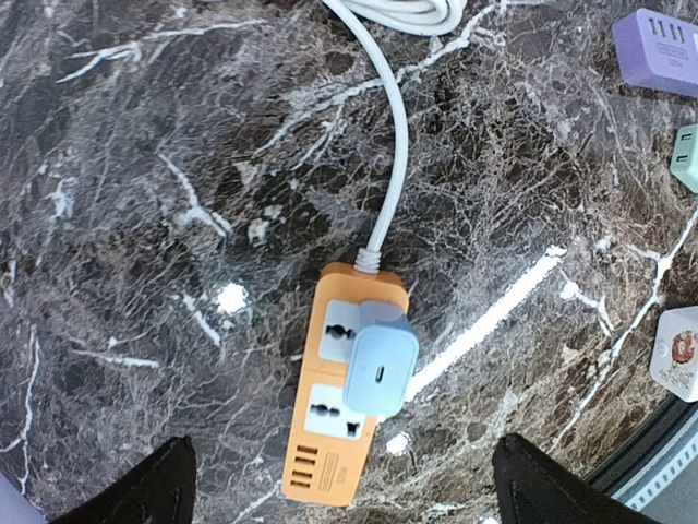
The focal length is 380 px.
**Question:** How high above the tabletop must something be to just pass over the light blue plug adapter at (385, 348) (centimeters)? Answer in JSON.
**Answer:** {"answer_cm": 7.3}

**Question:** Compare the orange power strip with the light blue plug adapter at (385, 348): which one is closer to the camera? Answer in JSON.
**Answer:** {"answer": "light blue plug adapter"}

